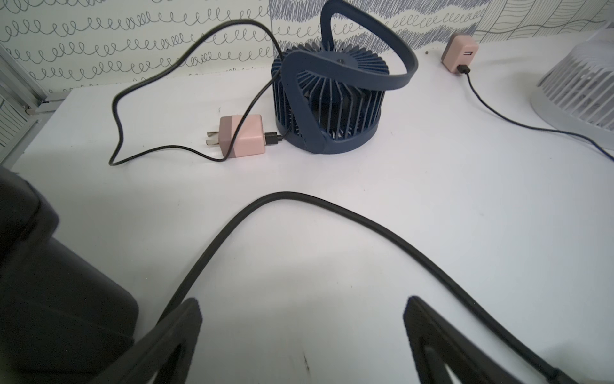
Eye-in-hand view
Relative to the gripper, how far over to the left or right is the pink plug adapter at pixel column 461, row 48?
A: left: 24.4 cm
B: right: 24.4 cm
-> B
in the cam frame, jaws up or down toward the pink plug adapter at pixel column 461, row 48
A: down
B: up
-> B
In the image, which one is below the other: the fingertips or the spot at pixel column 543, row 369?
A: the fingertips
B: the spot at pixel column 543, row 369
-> B
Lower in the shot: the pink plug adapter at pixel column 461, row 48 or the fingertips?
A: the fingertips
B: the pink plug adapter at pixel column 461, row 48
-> A
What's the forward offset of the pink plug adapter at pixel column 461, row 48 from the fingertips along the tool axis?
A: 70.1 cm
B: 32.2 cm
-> B
